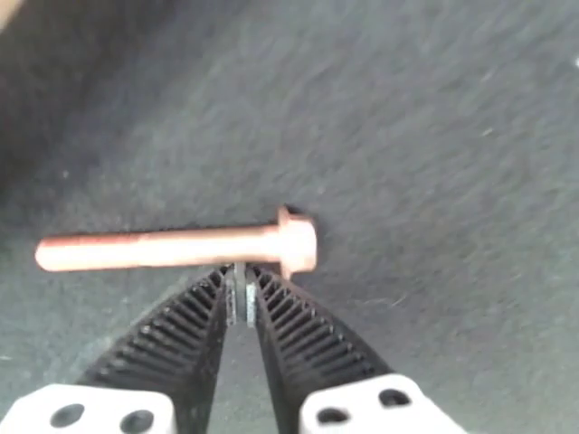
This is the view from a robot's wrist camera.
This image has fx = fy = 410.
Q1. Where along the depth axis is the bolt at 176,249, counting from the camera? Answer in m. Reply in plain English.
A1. Measured from the camera, the bolt at 176,249 is 0.126 m away.

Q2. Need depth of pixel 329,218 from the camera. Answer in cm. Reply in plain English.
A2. The z-distance from the camera to pixel 329,218 is 12.9 cm.

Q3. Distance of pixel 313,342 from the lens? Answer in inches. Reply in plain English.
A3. In this image, the depth of pixel 313,342 is roughly 3.7 in.

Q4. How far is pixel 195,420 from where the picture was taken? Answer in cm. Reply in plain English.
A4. From the lens, pixel 195,420 is about 8.7 cm away.

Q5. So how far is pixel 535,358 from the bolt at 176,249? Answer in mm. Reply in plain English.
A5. The Euclidean distance from pixel 535,358 to the bolt at 176,249 measures 168 mm.

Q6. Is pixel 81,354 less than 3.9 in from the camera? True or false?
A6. False

